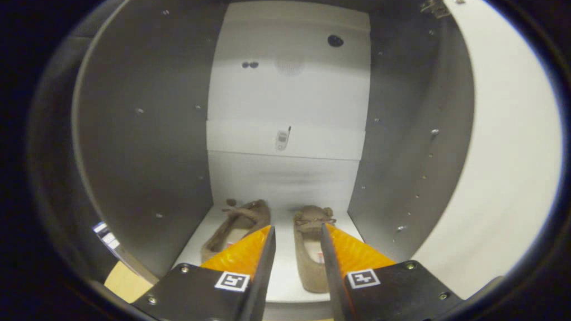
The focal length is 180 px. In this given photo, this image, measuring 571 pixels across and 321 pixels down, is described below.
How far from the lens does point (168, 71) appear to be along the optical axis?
0.623 feet

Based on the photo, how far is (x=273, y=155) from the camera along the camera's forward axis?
1.252 feet

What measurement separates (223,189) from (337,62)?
16.32 inches

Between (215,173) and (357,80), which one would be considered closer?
(357,80)

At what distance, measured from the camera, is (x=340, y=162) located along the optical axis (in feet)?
1.247

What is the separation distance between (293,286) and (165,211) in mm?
225

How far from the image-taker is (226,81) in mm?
337

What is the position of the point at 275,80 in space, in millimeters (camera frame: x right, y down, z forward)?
(-23, -184, 339)

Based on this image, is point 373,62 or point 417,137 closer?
point 417,137

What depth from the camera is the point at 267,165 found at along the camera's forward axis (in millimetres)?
390

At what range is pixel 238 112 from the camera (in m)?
0.357

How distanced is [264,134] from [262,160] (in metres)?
0.064

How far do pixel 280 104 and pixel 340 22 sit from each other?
278 millimetres

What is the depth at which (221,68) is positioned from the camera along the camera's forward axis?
0.328 metres

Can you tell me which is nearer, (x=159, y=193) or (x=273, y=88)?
(x=159, y=193)

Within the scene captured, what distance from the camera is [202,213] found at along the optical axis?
0.361 meters

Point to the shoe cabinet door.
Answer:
(502,160)

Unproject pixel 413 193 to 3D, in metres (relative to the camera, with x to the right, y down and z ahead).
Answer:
(0.162, 0.051, 0.190)
